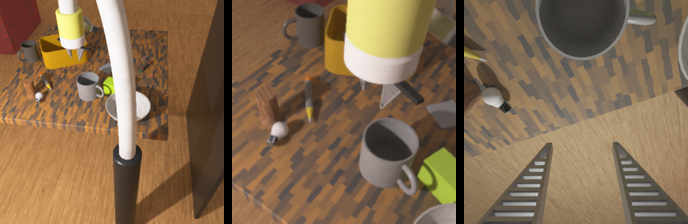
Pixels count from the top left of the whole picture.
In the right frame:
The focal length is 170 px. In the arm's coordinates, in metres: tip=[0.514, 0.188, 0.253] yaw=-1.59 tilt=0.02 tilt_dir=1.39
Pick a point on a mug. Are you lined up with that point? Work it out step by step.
Mug: pixel (586, 25)
Going straight down, the gripper lands at: (583, 47)
Error right in the image ≈ 0.004 m
Error up in the image ≈ 0.029 m
Image right, in the arm's axes = (cos(yaw), sin(yaw)) = (cos(-1.59), sin(-1.59)) = (-0.019, -1.000)
Image up, in the arm's axes = (-sin(yaw), cos(yaw)) = (1.000, -0.019)
Move = error right × image right + error up × image up = 0.004 × (-0.019, -1.000) + 0.029 × (1.000, -0.019) = (0.029, -0.005) m
New position = tip + move = (0.514, 0.188) + (0.029, -0.005) = (0.543, 0.183) m
Length of the move = √(0.029² + (-0.005)²) = 0.029 m
Lined up (within 0.02 m)? 0.029 ≥ 0.02, so no
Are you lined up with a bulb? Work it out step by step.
Bulb: pixel (495, 99)
Going straight down, the gripper lands at: (583, 47)
Error right in the image ≈ -0.142 m
Error up in the image ≈ -0.072 m
Image right, in the arm's axes = (cos(yaw), sin(yaw)) = (cos(-1.59), sin(-1.59)) = (-0.019, -1.000)
Image up, in the arm's axes = (-sin(yaw), cos(yaw)) = (1.000, -0.019)
Move = error right × image right + error up × image up = -0.142 × (-0.019, -1.000) + (-0.072) × (1.000, -0.019) = (-0.069, 0.143) m
New position = tip + move = (0.514, 0.188) + (-0.069, 0.143) = (0.445, 0.331) m
Length of the move = √((-0.069)² + 0.143²) = 0.159 m
Lined up (within 0.02 m)? 0.159 ≥ 0.02, so no
